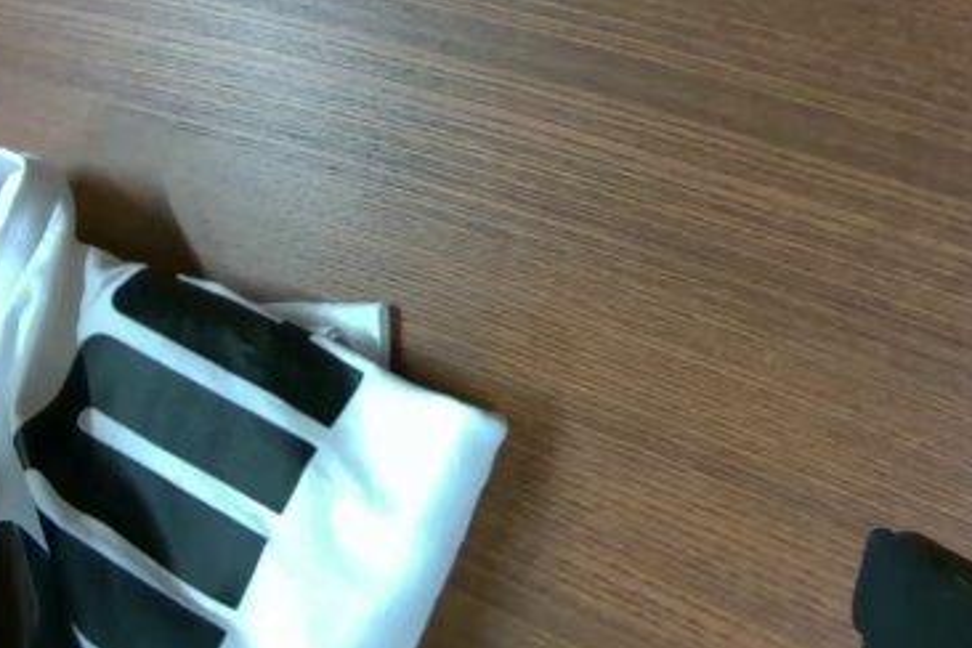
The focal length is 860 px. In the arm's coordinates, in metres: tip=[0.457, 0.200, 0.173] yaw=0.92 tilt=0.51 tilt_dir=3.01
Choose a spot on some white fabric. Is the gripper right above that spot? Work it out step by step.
White fabric: pixel (1, 285)
Where the gripper would land: (621, 371)
Offset right in the picture: about -0.196 m
Offset up in the picture: about 0.026 m
Picture right, in the arm's axes = (cos(yaw), sin(yaw)) = (cos(0.92), sin(0.92)) = (0.606, 0.796)
Picture up, in the arm's axes = (-sin(yaw), cos(yaw)) = (-0.796, 0.606)
Move = offset right * picture right + offset up * picture up = -0.196 * (0.606, 0.796) + 0.026 * (-0.796, 0.606) = (-0.139, -0.140) m
New position = tip + move = (0.457, 0.200) + (-0.139, -0.140) = (0.318, 0.060) m
Distance to move = sqrt((-0.139)^2 + (-0.140)^2) = 0.197 m
Lined up (within 0.02 m)? 0.197 >= 0.02, so no
